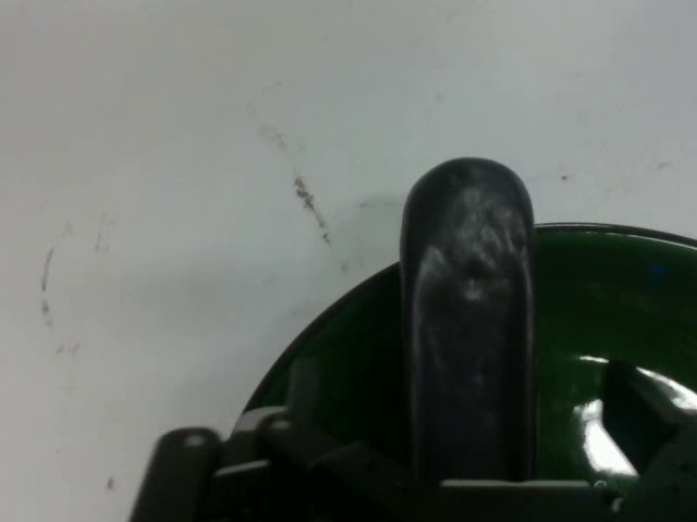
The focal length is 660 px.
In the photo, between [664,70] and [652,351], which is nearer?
[652,351]

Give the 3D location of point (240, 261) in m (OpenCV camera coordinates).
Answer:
(-0.046, 0.001, 0.276)

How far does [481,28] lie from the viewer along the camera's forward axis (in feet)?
1.09

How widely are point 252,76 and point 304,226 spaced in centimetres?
10.1

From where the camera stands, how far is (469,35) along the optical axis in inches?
13.06

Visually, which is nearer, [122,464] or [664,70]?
[122,464]

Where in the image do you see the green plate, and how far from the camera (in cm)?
[594,364], 22.5 cm

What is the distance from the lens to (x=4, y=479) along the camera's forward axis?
239 mm

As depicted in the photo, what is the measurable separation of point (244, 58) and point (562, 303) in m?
0.21

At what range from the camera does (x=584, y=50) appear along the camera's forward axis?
1.036 feet

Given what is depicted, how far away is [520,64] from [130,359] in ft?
0.72

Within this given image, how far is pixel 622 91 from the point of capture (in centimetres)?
29.8

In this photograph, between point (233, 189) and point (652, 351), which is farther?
point (233, 189)

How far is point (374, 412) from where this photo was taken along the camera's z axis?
223 mm

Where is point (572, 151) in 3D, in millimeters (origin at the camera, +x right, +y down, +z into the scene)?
(95, -47, 284)

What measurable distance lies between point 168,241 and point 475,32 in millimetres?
183

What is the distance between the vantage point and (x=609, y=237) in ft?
0.74

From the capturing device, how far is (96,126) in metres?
0.33
